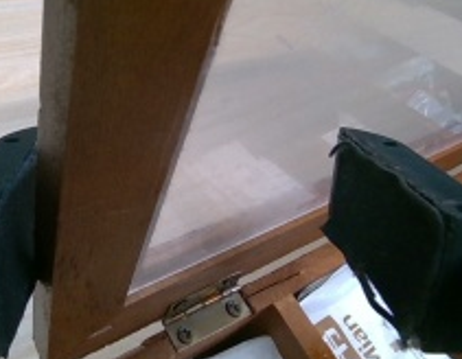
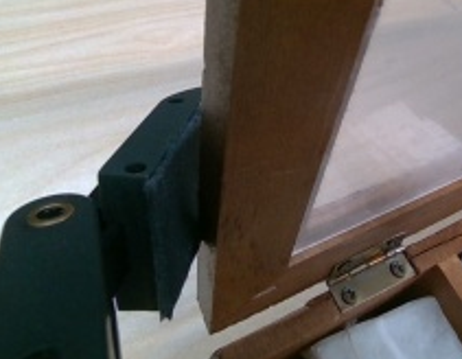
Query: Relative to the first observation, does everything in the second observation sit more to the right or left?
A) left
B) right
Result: B
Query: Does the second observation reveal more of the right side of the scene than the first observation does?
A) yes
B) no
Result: B
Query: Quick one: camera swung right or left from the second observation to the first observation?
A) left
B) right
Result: B
